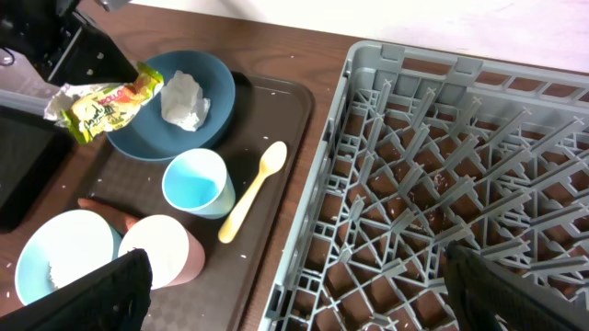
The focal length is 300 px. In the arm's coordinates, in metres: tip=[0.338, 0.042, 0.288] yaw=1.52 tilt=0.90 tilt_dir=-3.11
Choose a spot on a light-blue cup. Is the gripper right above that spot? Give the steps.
Light-blue cup: at (197, 185)
Going straight down, the gripper lands at: (314, 303)
Gap right in the image: about -0.148 m
Gap up in the image: about 0.138 m
Image right, in the arm's axes = (cos(yaw), sin(yaw)) = (cos(1.52), sin(1.52)) = (0.051, 0.999)
Image up, in the arm's axes = (-sin(yaw), cos(yaw)) = (-0.999, 0.051)
Move = gap right * image right + gap up * image up = -0.148 * (0.051, 0.999) + 0.138 * (-0.999, 0.051) = (-0.145, -0.141) m
Goal = tip + move = (0.338, 0.042) + (-0.145, -0.141) = (0.193, -0.099) m
Length of the move = sqrt((-0.145)^2 + (-0.141)^2) = 0.202 m
Lined up (within 0.02 m)? 0.202 >= 0.02, so no
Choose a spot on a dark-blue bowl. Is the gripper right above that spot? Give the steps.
Dark-blue bowl: at (152, 141)
Going straight down, the gripper lands at: (314, 303)
Gap right in the image: about -0.249 m
Gap up in the image: about 0.230 m
Image right, in the arm's axes = (cos(yaw), sin(yaw)) = (cos(1.52), sin(1.52)) = (0.051, 0.999)
Image up, in the arm's axes = (-sin(yaw), cos(yaw)) = (-0.999, 0.051)
Move = gap right * image right + gap up * image up = -0.249 * (0.051, 0.999) + 0.230 * (-0.999, 0.051) = (-0.242, -0.237) m
Goal = tip + move = (0.338, 0.042) + (-0.242, -0.237) = (0.096, -0.195) m
Length of the move = sqrt((-0.242)^2 + (-0.237)^2) = 0.339 m
Lined up (within 0.02 m)? 0.339 >= 0.02, so no
